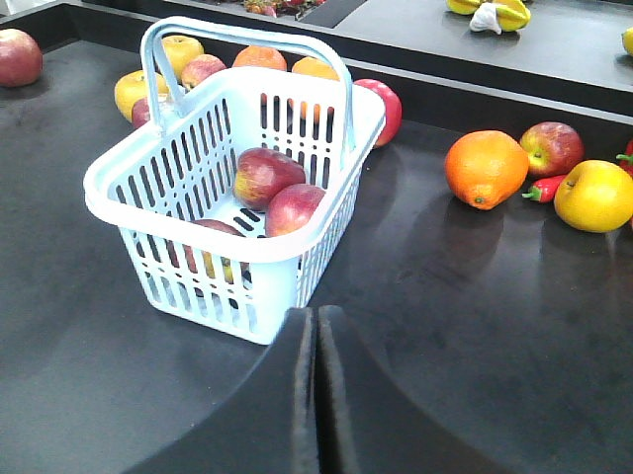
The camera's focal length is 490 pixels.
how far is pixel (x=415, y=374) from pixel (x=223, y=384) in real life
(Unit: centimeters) 16.8
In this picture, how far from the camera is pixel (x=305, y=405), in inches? 3.0
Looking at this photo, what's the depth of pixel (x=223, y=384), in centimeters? 42.1
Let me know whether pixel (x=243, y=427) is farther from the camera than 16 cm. nope
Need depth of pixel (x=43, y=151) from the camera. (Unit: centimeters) 68.2
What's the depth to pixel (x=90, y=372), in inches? 16.8
